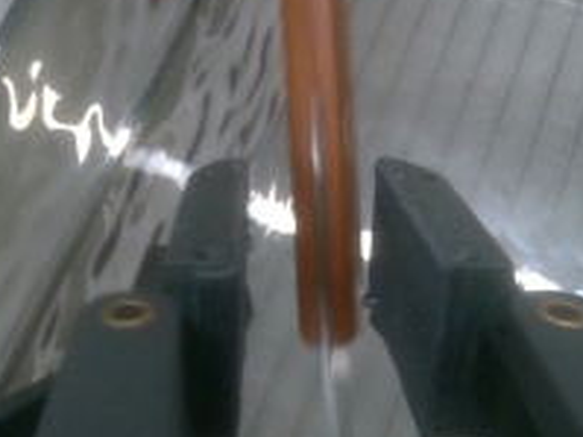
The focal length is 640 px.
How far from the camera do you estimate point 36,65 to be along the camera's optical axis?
0.125 metres

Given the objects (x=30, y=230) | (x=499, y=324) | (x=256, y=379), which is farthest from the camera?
(x=256, y=379)

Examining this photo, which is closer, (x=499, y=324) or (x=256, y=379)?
(x=499, y=324)

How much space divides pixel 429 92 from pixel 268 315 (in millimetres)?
78

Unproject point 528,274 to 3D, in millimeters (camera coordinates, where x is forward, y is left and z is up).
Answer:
(169, -61, -14)

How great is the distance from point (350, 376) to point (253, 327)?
28 millimetres

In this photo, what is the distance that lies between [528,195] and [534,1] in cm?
6.0

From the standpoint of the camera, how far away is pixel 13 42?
115 mm

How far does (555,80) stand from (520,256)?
5.2cm

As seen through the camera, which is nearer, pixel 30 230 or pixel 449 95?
pixel 30 230

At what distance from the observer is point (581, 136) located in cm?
17.7

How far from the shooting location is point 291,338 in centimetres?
17.0

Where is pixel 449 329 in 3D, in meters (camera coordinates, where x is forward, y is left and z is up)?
(0.079, -0.019, -0.013)

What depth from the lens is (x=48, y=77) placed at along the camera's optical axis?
0.130 metres

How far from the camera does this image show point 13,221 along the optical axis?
137 mm

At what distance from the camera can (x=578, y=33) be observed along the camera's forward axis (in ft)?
0.603

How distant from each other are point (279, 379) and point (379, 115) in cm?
7.8

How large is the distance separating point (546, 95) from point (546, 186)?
0.027m

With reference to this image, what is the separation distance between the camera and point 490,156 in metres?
0.177

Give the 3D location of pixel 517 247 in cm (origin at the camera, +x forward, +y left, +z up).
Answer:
(17.1, -5.9, -0.7)

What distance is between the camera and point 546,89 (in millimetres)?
181

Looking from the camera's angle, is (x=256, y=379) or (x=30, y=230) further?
(x=256, y=379)

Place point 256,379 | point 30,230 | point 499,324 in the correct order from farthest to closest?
point 256,379 → point 30,230 → point 499,324
